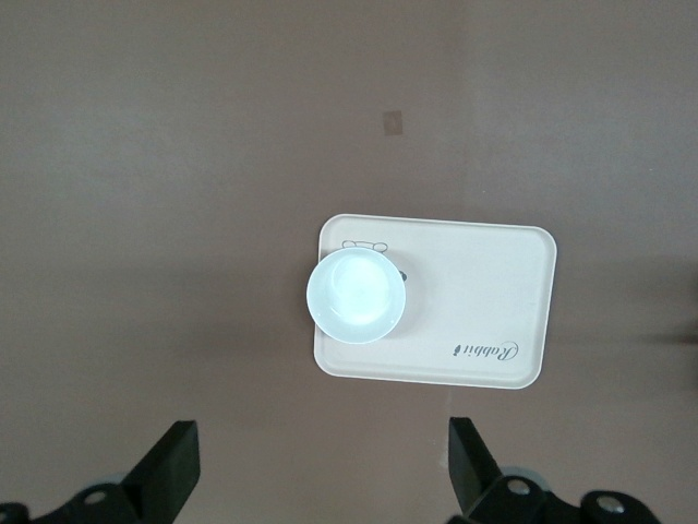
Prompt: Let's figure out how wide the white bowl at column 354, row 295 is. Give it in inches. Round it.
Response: 5

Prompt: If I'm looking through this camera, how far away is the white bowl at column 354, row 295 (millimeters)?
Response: 546

